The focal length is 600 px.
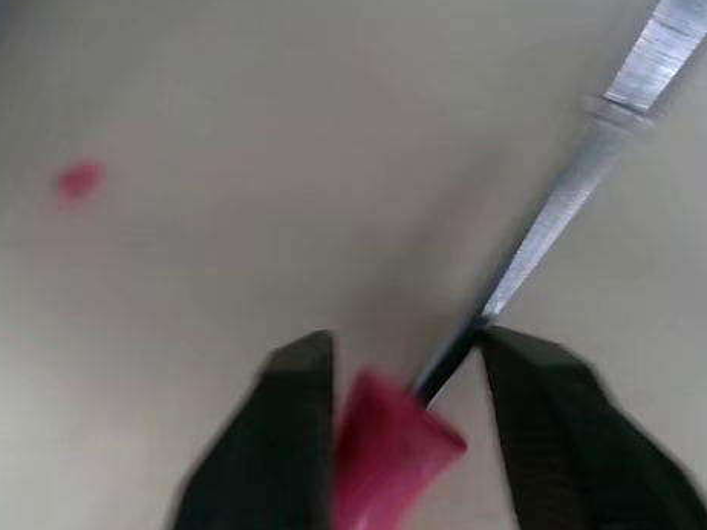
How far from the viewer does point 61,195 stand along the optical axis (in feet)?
0.340

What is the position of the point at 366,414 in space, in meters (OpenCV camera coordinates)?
(0.002, 0.023, 0.091)

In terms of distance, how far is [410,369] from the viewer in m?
0.099

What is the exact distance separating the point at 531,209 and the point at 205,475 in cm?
6.4

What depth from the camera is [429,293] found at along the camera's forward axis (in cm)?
10.0

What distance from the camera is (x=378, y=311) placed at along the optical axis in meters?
0.100

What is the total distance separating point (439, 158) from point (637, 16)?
40mm

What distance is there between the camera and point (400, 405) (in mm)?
90

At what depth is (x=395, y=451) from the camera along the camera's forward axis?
0.088 m

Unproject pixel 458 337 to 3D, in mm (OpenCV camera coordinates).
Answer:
(17, 12, 98)

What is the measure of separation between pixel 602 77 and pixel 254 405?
2.96 inches

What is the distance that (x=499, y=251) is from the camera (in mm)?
98

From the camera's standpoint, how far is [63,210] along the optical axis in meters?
0.103

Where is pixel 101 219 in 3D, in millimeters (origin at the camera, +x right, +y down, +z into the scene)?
(-43, -8, 103)

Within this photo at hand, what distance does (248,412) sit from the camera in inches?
2.87

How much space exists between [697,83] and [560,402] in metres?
0.062

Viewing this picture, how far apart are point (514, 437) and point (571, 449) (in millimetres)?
17
